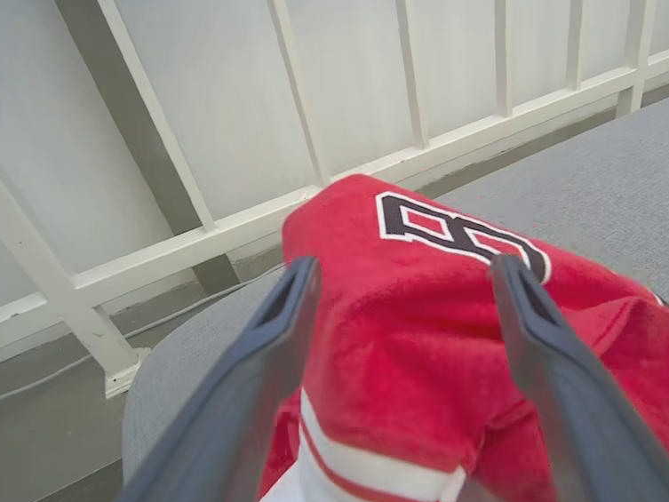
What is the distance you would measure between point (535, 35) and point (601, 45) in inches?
7.40

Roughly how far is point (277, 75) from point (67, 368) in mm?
540

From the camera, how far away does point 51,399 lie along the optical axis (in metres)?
0.64

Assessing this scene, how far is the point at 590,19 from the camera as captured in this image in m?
0.85

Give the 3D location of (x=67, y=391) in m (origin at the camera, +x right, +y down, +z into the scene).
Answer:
(-0.358, 0.190, 0.638)

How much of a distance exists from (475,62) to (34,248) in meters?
0.77

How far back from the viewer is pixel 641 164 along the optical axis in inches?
12.58

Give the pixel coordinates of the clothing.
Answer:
(622, 376)

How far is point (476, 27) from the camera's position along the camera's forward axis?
2.571 ft

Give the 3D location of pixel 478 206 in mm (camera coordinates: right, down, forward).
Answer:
(109, -33, 318)

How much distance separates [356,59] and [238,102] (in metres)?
0.21

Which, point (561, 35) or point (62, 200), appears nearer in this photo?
point (62, 200)

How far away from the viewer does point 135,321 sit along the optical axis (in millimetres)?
727

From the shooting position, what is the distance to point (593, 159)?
1.096 ft

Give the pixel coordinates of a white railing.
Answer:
[409,31]

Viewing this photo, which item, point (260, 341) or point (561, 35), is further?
point (561, 35)

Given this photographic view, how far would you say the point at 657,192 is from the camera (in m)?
0.29

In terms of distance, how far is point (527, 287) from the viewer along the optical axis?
0.293 feet
